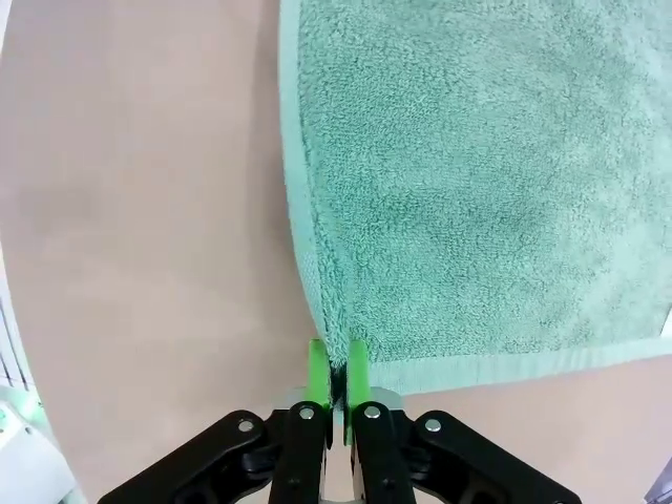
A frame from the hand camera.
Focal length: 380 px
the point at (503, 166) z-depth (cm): 14.1
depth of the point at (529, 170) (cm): 14.3
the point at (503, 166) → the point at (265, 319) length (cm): 12.2
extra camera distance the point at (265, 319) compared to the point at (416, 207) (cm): 2.6
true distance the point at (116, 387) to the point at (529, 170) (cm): 23.0
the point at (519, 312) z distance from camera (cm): 16.2
